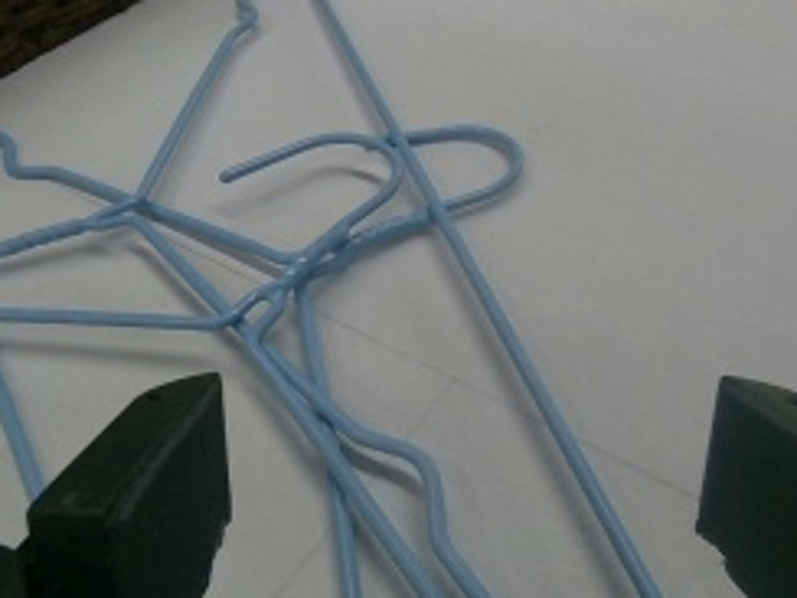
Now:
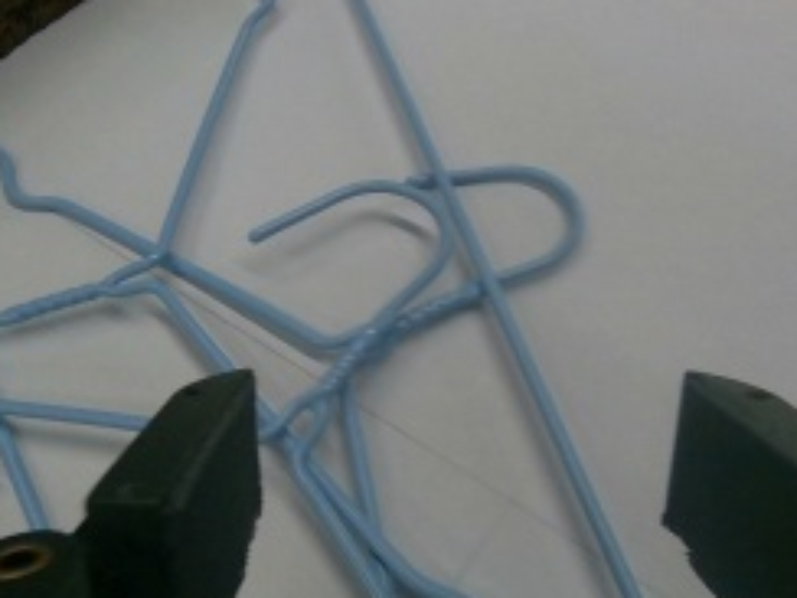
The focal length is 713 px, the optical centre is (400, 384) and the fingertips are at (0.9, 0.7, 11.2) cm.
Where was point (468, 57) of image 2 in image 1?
[424, 52]
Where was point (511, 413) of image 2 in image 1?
[456, 310]
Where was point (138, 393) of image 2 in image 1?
[113, 305]
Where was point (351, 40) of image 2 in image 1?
[321, 46]
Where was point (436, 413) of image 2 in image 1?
[386, 313]
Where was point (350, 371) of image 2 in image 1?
[306, 275]
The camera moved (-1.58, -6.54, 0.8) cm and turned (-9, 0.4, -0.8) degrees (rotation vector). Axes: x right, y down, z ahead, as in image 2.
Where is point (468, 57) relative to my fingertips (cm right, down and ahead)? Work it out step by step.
In image 1: (424, 52)
Lens distortion: small
Corrected for the turn = (424, 52) rotated by (9, -0.4, 0.8) degrees = (427, -96)
Parallax in y = -96 - 57 = -153 px
Pixels from centre = -96 - 384 = -480 px
Depth = (focal length * move down - pixels from centre * move ahead) / parallax = (713 * (-6.54) - (-480) * 0.8) / (-153) = (-4663.02 - (-384)) / (-153) = -4279.02 / (-153) = 28.0 cm
Right of the camera = (x - centre x) * depth / focal length = (468 - 400) * 28.0 / 713 = 2.7 cm
Down from the camera = (y - centre y) * depth / focal length = (57 - 384) * 28.0 / 713 = -12.8 cm
From the fingertips = (right, down, depth) - fingertips = (2.7, -12.8, 28.0) - (0.9, 0.7, 11.2) = (1.8, -13.5, 16.8) cm
Between the fingers? no
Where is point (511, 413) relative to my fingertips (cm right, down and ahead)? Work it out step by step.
In image 1: (456, 310)
Lens distortion: small
Corrected for the turn = (456, 310) rotated by (9, -0.4, 0.8) degrees = (454, 195)
Parallax in y = 195 - 413 = -218 px
Pixels from centre = 195 - 384 = -189 px
Depth = (focal length * move down - pixels from centre * move ahead) / parallax = (713 * (-6.54) - (-189) * 0.8) / (-218) = (-4663.02 - (-151.2)) / (-218) = -4511.82 / (-218) = 20.7 cm
Right of the camera = (x - centre x) * depth / focal length = (511 - 400) * 20.7 / 713 = 3.2 cm
Down from the camera = (y - centre y) * depth / focal length = (413 - 384) * 20.7 / 713 = 0.8 cm
From the fingertips = (right, down, depth) - fingertips = (3.2, 0.8, 20.7) - (0.9, 0.7, 11.2) = (2.3, 0.1, 9.5) cm
Between the fingers? no
